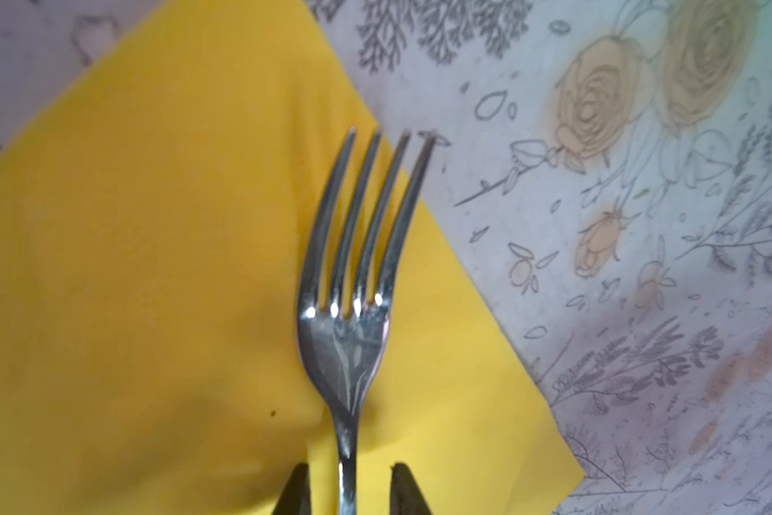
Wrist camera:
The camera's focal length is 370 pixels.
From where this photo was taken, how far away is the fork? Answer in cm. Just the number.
8.5

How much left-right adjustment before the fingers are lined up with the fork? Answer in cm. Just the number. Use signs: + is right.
-0.2

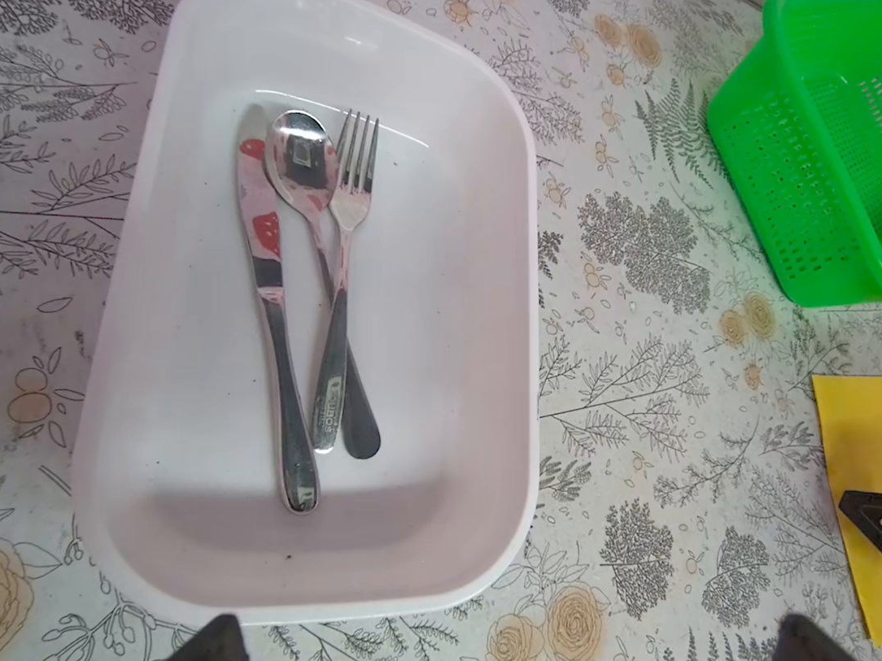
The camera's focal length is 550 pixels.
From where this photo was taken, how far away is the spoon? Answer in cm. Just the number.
28.9

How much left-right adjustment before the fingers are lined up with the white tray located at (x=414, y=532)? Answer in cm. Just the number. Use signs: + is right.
-4.7

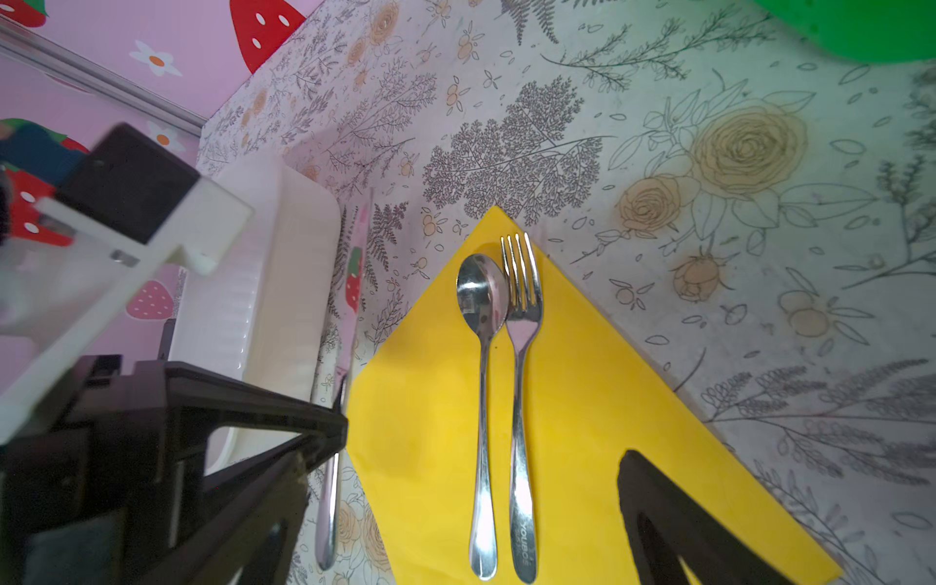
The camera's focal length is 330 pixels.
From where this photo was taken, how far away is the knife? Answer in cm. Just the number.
17.6

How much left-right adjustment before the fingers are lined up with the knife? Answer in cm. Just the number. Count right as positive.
-7.1

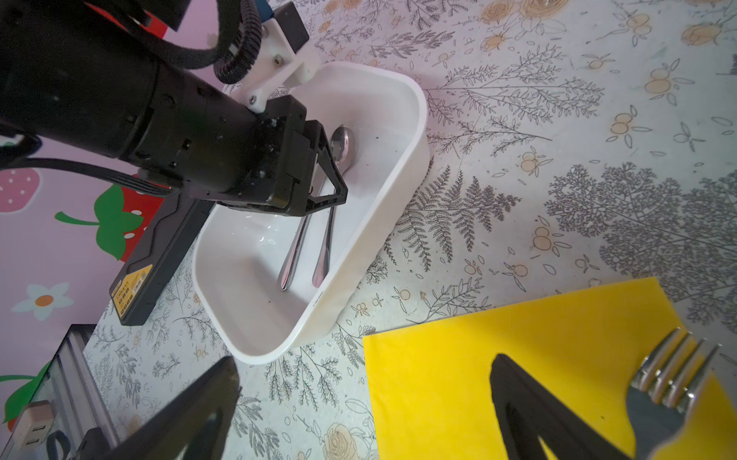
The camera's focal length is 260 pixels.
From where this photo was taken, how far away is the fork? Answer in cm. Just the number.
13.9

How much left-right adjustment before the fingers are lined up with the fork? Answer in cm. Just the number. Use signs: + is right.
+16.2

